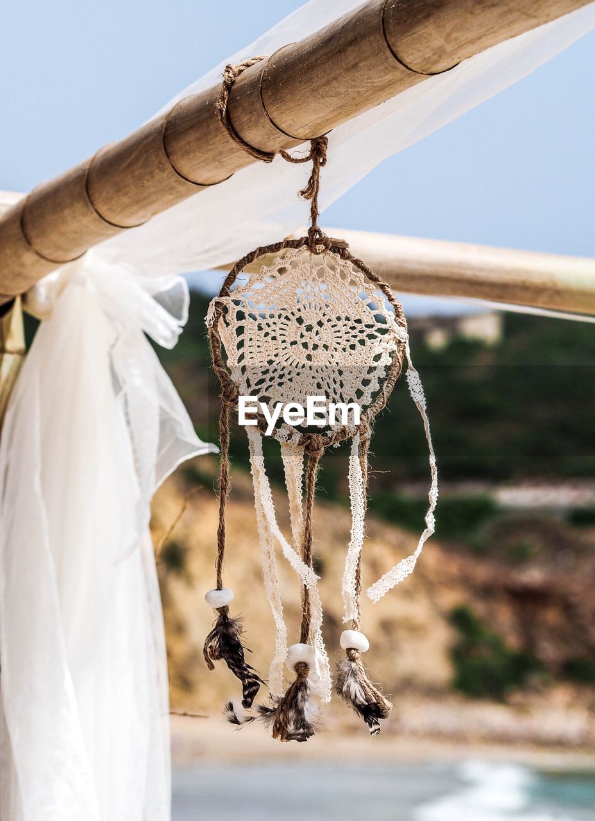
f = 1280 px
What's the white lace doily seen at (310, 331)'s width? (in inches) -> About 6.3 inches, judging by the image.
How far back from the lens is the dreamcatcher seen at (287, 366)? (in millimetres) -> Its depth is about 1117 millimetres.
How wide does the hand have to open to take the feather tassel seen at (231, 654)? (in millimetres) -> 36 millimetres, roughly.
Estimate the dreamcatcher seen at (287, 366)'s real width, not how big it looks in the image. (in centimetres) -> Roughly 17.7 centimetres.
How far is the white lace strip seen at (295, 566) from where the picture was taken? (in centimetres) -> The white lace strip seen at (295, 566) sits about 107.7 centimetres away.
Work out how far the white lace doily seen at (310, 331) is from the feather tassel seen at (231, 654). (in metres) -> Close to 0.290 metres.
